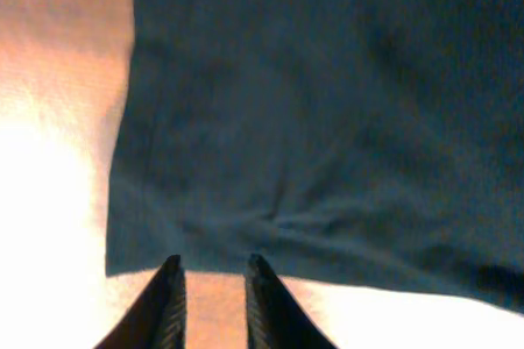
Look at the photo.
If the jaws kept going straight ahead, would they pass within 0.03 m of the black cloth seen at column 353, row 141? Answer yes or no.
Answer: no
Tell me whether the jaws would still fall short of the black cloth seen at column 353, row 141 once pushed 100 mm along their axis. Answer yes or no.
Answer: no
